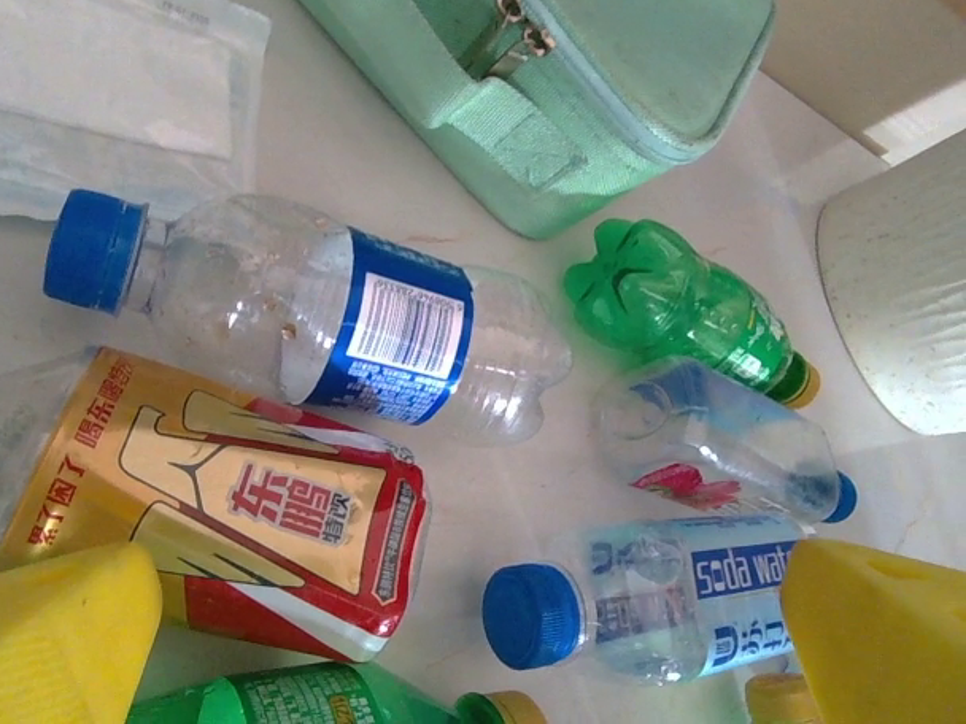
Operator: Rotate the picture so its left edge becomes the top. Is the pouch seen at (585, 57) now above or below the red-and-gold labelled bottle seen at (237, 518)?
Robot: Below
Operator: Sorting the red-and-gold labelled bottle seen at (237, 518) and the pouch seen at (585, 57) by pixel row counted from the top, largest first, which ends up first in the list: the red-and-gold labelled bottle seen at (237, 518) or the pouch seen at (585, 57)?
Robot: The red-and-gold labelled bottle
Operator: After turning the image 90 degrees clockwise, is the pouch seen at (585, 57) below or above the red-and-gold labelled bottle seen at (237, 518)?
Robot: Below
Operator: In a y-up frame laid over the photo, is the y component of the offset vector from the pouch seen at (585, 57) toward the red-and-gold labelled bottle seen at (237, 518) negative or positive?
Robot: Negative
